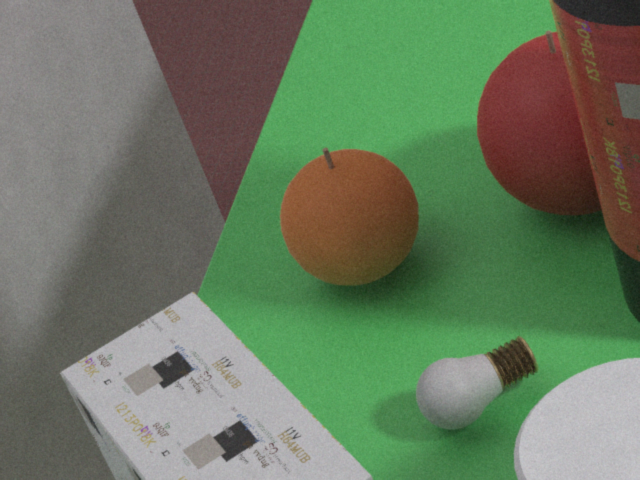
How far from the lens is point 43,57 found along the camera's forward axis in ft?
3.996

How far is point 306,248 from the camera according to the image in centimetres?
78.2

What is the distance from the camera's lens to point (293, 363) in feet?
2.563

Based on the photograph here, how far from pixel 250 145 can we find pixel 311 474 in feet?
4.707

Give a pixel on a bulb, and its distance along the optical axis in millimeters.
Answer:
(471, 383), 706 millimeters

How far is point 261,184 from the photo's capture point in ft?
2.925

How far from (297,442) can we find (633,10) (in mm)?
188

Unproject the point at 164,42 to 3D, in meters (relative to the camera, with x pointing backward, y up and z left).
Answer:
(-2.263, 0.248, 0.195)

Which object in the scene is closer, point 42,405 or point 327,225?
point 327,225

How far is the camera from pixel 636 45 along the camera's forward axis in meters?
0.629

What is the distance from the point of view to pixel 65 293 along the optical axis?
1221mm

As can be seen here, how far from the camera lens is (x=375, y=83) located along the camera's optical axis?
931 millimetres

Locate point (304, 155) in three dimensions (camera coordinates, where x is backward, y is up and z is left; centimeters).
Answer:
(-90.0, 4.2, 0.8)

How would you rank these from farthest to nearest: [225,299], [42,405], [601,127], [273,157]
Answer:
[42,405] → [273,157] → [225,299] → [601,127]

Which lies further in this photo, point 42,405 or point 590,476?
point 42,405

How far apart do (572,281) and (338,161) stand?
0.114 metres

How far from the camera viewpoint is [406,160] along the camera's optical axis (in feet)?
2.859

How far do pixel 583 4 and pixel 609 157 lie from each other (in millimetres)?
71
